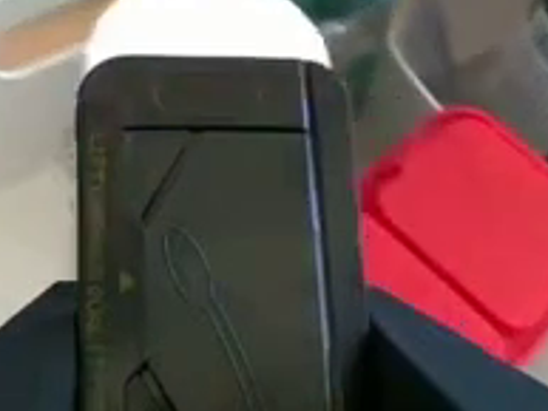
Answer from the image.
Operator: i need the depth for point (163, 350)
Robot: 0.088 m
Operator: How do point (52, 276) and point (245, 355) compare, which is closer to the camera?
Robot: point (245, 355)
Operator: What's the distance to point (469, 174) from the camera position?
Robot: 0.198 m
Operator: What is the Euclidean distance between point (489, 344) and point (450, 273)?
Robot: 0.015 m
Operator: Range to point (149, 211)?
Robot: 0.091 m
